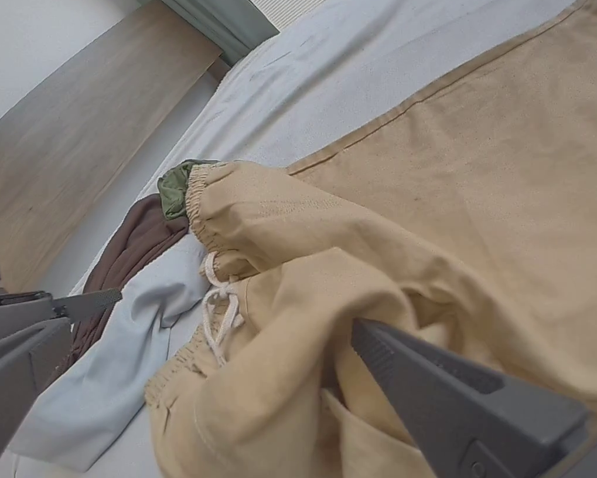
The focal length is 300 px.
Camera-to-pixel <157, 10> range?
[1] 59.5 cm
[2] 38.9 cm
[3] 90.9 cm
[3] 90.9 cm
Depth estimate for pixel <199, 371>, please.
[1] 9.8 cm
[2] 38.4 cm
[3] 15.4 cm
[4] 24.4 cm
[4] 24.4 cm
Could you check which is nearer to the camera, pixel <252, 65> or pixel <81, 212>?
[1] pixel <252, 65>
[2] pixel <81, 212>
[2] pixel <81, 212>
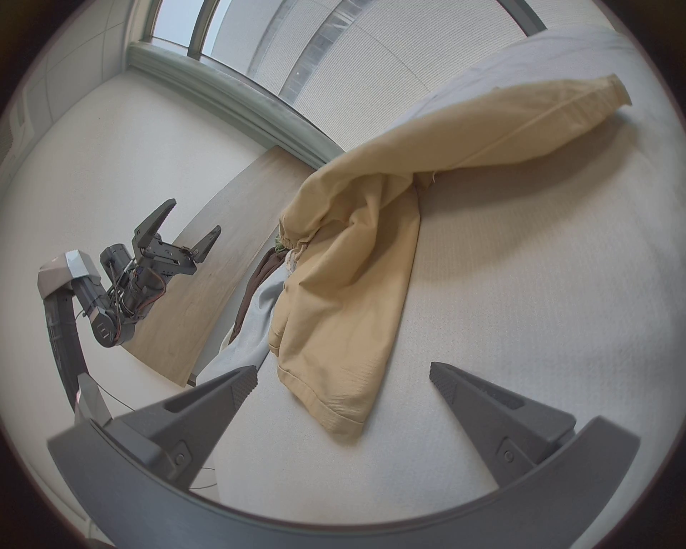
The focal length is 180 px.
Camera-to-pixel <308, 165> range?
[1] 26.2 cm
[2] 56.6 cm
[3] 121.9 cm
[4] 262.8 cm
[3] 121.9 cm
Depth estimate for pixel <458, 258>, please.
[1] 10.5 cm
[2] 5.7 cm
[1] 10.5 cm
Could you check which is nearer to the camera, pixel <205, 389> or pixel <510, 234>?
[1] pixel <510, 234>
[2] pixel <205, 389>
[2] pixel <205, 389>
